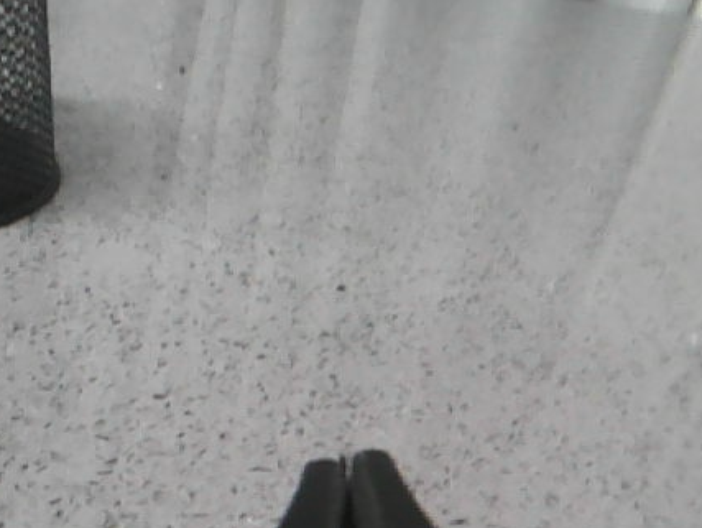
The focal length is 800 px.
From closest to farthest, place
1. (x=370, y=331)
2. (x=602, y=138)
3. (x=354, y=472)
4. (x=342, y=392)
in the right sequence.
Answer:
(x=354, y=472)
(x=342, y=392)
(x=370, y=331)
(x=602, y=138)

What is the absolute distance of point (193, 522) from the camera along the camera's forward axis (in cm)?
16.5

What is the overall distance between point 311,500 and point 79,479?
3.62 inches

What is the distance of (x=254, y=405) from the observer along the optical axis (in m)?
0.198

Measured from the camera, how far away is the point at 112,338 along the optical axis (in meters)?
0.211

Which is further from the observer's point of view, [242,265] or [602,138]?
[602,138]

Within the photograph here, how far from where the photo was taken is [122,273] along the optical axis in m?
0.236

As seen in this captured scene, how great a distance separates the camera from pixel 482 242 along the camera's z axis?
11.37 inches

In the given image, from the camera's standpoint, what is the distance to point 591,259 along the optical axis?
0.961 feet

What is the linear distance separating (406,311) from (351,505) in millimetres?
151

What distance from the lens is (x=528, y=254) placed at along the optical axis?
0.942 ft

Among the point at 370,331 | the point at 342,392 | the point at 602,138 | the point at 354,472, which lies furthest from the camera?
the point at 602,138

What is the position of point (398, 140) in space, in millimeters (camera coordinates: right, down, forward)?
(21, -54, 354)

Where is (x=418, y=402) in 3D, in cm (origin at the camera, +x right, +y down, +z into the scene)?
(1.8, 3.6, 21.0)

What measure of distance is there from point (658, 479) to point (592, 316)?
0.070 meters

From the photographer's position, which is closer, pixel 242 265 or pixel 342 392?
pixel 342 392

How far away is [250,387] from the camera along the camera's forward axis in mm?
203

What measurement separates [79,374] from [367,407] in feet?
0.235

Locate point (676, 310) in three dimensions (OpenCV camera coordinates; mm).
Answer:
(110, 16, 272)

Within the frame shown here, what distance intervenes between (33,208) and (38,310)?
0.053m

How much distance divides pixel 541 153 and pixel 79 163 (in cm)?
20.0

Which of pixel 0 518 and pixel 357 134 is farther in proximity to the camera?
pixel 357 134

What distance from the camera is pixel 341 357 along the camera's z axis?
22.0 centimetres
